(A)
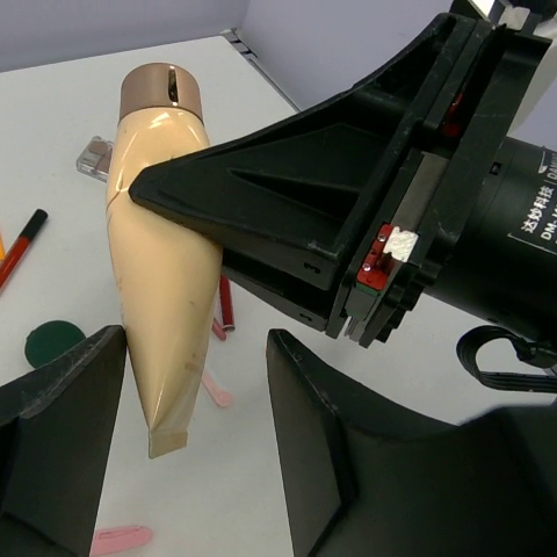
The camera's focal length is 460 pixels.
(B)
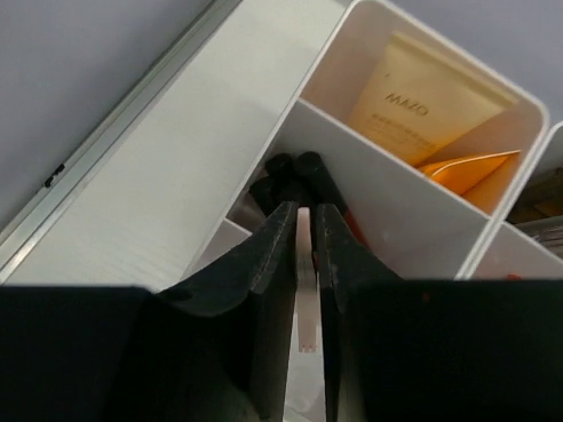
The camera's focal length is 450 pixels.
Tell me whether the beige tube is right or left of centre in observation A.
left

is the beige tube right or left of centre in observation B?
right

